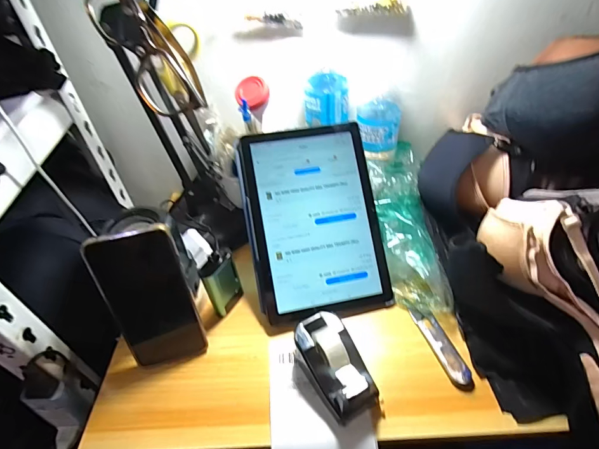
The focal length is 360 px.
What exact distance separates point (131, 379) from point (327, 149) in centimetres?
35.3

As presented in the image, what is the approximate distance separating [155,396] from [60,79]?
0.37 metres

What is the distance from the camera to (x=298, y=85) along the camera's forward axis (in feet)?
1.64

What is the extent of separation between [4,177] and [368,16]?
415mm

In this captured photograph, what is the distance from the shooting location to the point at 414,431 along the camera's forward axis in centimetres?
34.8

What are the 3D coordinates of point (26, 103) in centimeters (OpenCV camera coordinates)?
(-28.3, -12.6, 38.6)

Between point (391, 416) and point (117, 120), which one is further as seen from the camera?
point (117, 120)

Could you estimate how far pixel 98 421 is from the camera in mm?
376

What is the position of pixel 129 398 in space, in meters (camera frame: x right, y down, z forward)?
(-0.180, 0.185, 0.390)

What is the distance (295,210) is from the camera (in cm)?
44.6

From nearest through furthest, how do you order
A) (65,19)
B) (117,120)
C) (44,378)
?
1. (44,378)
2. (65,19)
3. (117,120)

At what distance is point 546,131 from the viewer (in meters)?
0.37

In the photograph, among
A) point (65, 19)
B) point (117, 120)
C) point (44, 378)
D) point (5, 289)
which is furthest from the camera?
point (117, 120)

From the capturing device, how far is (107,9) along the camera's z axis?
35.7cm

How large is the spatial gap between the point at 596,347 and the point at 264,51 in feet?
1.68

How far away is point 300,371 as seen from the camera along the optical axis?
0.40 meters

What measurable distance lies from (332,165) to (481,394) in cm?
30.5

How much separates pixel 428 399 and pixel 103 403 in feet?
1.13

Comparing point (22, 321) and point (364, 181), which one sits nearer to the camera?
point (22, 321)

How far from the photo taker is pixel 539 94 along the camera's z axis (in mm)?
373

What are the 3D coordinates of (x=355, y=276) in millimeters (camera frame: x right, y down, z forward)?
(70, 64, 443)

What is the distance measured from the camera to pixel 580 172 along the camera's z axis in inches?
17.89

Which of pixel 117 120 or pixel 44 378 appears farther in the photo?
pixel 117 120
